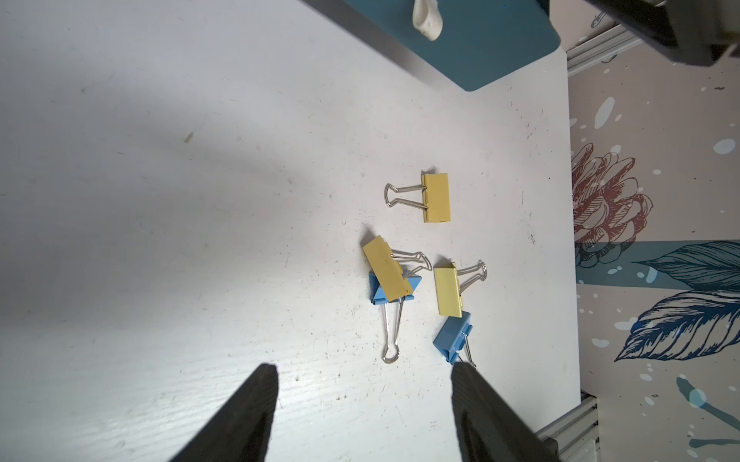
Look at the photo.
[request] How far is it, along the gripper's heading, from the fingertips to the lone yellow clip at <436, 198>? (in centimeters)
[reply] 20.8 centimeters
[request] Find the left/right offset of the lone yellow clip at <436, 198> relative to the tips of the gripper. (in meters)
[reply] right by 0.079 meters
